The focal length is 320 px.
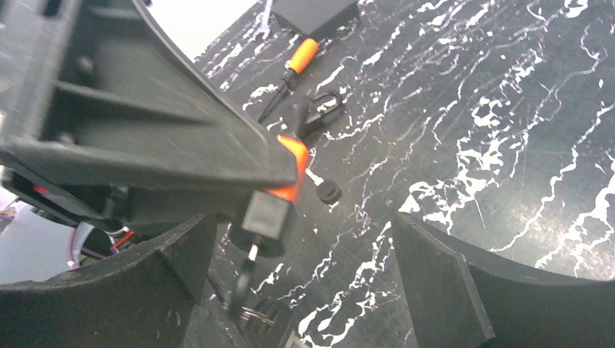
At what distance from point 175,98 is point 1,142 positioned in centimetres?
5.0

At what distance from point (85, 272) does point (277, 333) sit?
27.2 centimetres

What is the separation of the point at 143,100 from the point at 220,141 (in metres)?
0.030

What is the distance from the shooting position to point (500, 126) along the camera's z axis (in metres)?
0.341

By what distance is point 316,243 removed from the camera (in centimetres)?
35.0

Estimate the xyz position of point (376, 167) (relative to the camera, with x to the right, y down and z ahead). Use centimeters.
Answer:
(8.0, -1.1, 37.1)

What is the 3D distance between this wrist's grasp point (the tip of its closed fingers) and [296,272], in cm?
21.0

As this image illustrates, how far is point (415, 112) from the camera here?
0.391 metres

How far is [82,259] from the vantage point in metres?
0.474

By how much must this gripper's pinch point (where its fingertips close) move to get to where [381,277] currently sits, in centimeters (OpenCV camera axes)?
(7.9, 8.0, 15.7)

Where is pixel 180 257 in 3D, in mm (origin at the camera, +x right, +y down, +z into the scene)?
(-44, 27, 107)

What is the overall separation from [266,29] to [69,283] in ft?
2.080

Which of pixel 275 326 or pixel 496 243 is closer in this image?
pixel 496 243

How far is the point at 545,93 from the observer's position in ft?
1.117

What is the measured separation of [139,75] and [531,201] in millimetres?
329

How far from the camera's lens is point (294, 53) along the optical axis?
546 mm

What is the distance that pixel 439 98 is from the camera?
0.388 metres

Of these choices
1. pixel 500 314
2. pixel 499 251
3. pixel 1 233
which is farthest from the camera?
pixel 1 233

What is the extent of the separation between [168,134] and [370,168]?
0.292 meters

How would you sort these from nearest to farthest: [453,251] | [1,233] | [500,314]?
1. [500,314]
2. [453,251]
3. [1,233]

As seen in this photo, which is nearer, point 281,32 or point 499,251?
point 499,251

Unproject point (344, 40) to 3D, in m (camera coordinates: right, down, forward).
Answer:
(0.060, -0.224, 0.514)

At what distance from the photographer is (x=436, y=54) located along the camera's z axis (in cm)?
42.7

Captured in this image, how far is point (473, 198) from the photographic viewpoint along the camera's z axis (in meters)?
0.312

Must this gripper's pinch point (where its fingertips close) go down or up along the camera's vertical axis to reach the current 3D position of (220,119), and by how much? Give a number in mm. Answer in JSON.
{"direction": "up", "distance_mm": 39}

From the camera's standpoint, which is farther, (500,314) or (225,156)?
(225,156)

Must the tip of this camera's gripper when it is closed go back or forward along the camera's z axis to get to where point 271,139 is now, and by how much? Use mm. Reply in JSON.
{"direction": "back", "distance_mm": 32}
